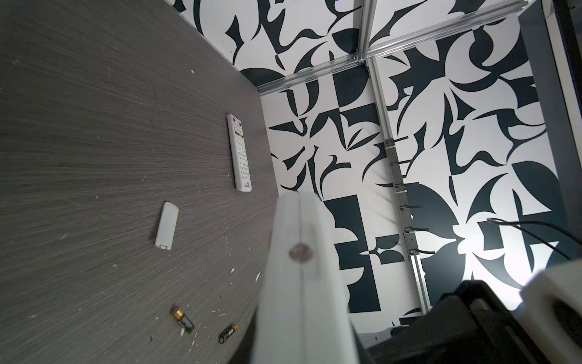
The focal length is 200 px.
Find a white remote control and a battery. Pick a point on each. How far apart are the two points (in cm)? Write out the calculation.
White remote control: pixel (235, 125), depth ~ 51.7 cm
Battery: pixel (176, 311), depth ~ 27.1 cm
Difference in the image plane ~ 28.6 cm
Depth difference = 51.7 - 27.1 = 24.6 cm
Straight-line distance = sqrt(difference in the image plane**2 + depth difference**2) = sqrt(28.6**2 + 24.6**2) = 37.7 cm
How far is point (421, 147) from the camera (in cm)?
75.0
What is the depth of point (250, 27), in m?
0.543
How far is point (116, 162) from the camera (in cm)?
24.1
